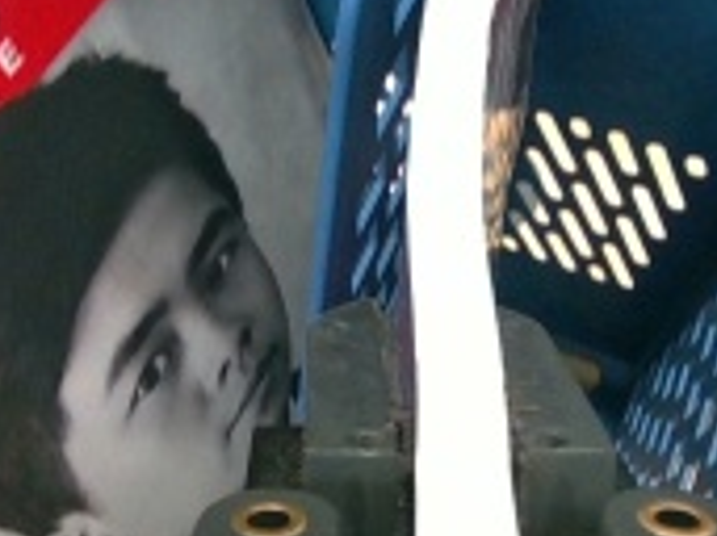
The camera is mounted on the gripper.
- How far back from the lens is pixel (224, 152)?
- Around 9.2 inches.
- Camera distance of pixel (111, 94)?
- Around 7.6 inches.
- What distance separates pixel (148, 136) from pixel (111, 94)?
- Around 0.6 inches.
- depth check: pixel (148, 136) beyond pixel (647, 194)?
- No.
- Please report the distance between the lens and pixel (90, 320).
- Around 8.0 inches.
